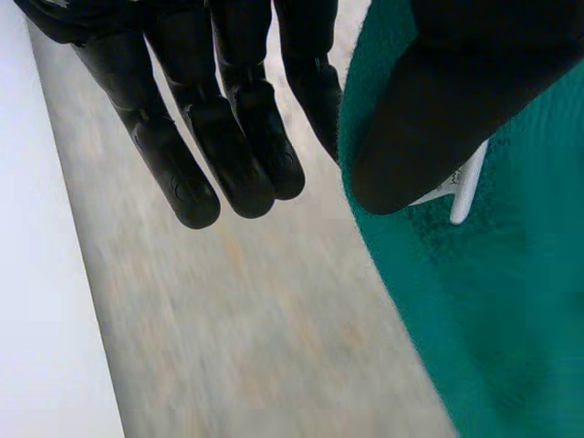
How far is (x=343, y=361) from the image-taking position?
1.523 feet

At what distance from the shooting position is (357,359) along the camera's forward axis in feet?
1.517

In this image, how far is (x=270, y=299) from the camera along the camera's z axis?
0.506 m

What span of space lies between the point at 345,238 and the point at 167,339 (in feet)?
0.984

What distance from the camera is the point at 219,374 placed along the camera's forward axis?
0.489 metres

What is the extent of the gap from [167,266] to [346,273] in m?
0.277

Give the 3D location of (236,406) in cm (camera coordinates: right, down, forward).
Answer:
(-7.4, 24.3, 46.8)

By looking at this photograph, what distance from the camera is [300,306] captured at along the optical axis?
0.495 m

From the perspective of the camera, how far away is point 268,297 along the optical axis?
50.7cm

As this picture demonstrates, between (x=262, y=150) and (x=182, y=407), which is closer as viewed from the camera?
(x=262, y=150)

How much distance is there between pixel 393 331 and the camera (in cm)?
46.2

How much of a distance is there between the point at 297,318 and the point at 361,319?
8.7 cm

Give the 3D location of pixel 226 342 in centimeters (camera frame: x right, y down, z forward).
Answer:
(-9.3, 17.0, 50.2)

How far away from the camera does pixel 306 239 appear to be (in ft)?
1.714

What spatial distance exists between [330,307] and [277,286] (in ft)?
0.264
